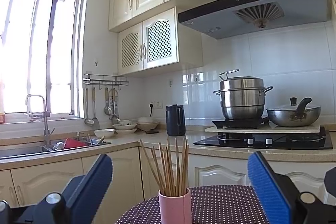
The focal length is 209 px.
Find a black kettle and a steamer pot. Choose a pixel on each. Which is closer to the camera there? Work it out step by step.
Black kettle: at (175, 120), depth ≈ 152.6 cm
Steamer pot: at (241, 99), depth ≈ 115.7 cm
Comparison: 115.7 < 152.6
Closer to the camera: steamer pot
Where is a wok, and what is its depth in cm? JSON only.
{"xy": [294, 112], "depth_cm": 90.3}
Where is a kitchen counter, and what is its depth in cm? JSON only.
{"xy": [25, 158], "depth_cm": 81.0}
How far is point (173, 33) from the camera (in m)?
1.507
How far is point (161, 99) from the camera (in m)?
2.059
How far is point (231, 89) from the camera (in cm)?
118.5
